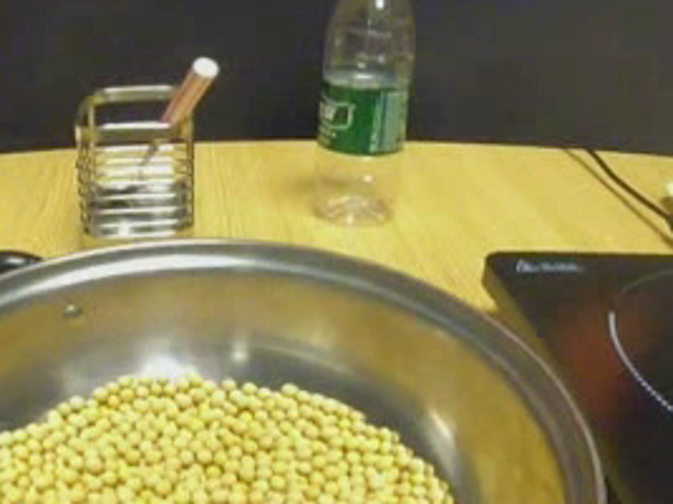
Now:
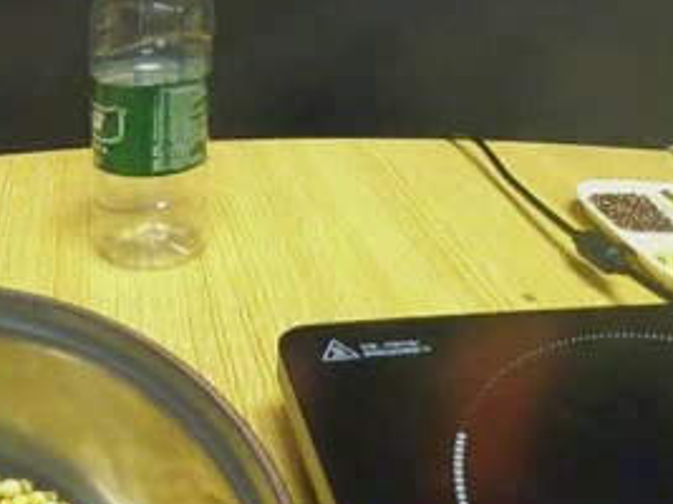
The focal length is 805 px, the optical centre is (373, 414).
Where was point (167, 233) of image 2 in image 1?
[365, 202]
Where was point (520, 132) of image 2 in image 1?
[621, 146]
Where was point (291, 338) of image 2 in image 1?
[492, 260]
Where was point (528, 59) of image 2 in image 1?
[625, 84]
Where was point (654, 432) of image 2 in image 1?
out of view
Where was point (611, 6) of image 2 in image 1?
out of view
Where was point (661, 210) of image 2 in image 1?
out of view
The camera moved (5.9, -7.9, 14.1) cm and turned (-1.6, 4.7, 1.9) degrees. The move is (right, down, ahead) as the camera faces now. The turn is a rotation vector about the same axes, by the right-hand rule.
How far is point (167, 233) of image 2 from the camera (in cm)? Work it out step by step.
Same point in image 1: (365, 202)
Lens distortion: too large to triangulate
Depth ≈ 41.9 cm
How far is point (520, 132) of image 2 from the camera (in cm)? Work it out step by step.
Same point in image 1: (621, 146)
Lens distortion: too large to triangulate
Depth ≈ 73.7 cm
